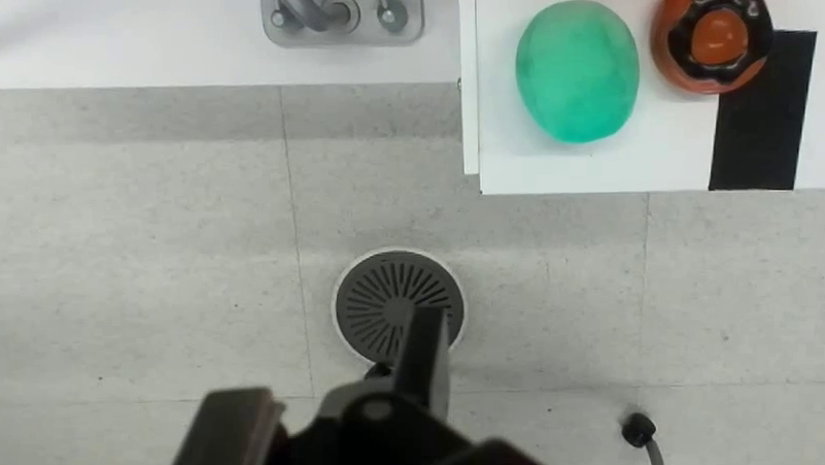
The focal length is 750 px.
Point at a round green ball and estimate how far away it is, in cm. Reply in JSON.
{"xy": [577, 57], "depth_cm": 35.4}
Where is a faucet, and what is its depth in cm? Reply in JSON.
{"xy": [316, 19], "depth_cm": 61.3}
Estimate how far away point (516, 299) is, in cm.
133.7
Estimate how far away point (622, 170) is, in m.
0.428
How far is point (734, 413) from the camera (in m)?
1.435
